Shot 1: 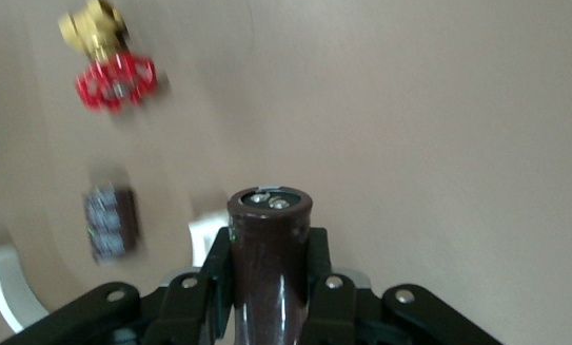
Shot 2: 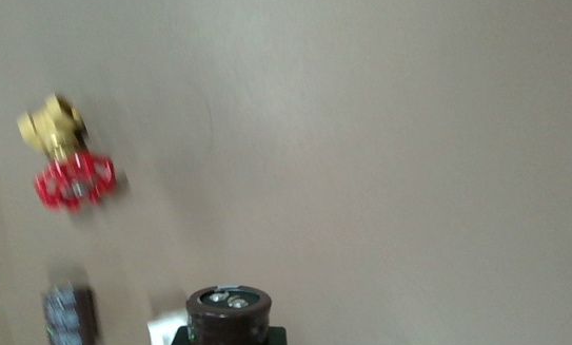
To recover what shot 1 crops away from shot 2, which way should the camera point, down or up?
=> Up.
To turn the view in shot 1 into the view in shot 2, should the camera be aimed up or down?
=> Up.
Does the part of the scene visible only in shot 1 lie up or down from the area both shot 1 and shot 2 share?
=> Down.
